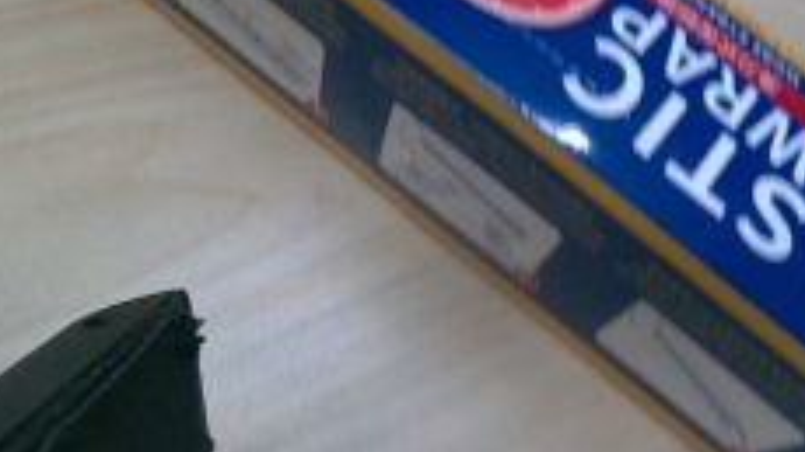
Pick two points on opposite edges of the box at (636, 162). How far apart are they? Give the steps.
True size ≈ 6.7 cm
Endpoints: (525, 299), (751, 23)
Apparent size = sqrt((751 - 525)^2 + (299 - 23)^2) = 357 px
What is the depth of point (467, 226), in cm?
15.2
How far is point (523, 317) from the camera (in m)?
0.161
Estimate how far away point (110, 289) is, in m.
0.139
